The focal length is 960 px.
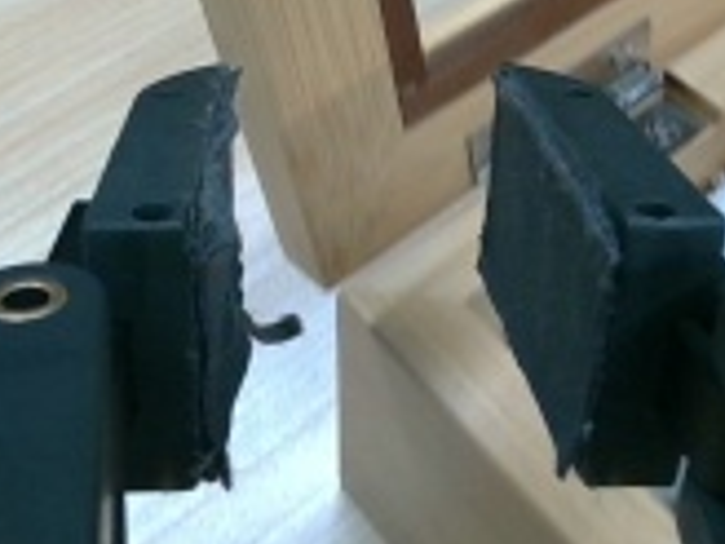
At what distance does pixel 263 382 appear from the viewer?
8.06 inches

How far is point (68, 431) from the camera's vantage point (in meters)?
0.062

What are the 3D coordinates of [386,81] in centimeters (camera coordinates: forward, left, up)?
(12.2, -0.3, 2.5)

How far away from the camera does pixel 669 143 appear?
150 millimetres

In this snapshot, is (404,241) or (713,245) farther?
(404,241)

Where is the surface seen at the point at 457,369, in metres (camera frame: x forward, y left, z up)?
(0.125, -0.012, -0.012)

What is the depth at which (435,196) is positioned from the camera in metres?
0.138

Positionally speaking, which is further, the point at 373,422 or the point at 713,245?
the point at 373,422

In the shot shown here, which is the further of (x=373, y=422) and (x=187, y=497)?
(x=187, y=497)

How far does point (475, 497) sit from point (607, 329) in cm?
5.7

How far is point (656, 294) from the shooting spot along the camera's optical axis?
0.260 feet

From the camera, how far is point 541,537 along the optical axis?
0.397 feet

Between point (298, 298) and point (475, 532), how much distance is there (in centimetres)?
8.6

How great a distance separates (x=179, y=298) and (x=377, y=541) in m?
0.120

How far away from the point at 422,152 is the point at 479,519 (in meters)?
0.051

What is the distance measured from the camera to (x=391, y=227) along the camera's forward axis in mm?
135

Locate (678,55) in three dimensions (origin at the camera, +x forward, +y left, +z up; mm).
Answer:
(156, -51, 35)

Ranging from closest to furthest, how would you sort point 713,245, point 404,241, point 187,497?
point 713,245 < point 404,241 < point 187,497

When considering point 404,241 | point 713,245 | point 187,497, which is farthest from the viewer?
point 187,497

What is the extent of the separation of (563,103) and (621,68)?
5.6 cm

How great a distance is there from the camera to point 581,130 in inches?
3.66

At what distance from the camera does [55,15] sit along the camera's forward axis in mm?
263

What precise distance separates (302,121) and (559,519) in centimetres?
5.6
